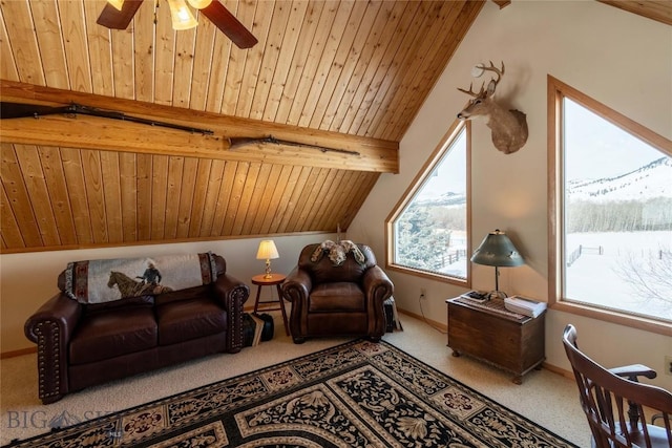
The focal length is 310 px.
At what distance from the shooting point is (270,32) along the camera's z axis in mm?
2598

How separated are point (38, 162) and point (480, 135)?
13.4 ft

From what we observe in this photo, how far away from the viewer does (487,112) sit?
2.84 m

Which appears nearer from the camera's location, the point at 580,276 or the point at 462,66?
the point at 580,276

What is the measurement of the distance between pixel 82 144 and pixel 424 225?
3646mm

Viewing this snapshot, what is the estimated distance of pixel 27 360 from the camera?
10.1 feet

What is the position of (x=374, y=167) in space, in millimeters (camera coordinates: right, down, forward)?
(499, -738, 4020)

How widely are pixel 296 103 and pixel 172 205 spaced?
182 cm

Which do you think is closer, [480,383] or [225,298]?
[480,383]

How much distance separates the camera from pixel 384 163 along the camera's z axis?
411cm

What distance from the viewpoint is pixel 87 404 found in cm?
236

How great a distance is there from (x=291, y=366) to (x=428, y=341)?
1.48m

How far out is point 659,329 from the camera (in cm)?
214

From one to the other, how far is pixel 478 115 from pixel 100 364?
391 cm

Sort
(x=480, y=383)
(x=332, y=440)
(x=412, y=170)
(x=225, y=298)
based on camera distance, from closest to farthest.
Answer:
(x=332, y=440) → (x=480, y=383) → (x=225, y=298) → (x=412, y=170)

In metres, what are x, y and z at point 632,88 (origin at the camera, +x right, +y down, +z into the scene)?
(2.14, -0.98, 2.23)

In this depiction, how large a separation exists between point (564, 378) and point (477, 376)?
0.71m

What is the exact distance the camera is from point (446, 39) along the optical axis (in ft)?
10.7

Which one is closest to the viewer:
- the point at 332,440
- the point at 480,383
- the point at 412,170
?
the point at 332,440

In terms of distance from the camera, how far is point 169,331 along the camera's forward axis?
2.76m

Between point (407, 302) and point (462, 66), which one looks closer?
point (462, 66)

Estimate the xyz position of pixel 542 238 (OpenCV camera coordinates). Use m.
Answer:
(1.84, 0.13, 2.75)

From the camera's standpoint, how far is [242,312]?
10.4 ft
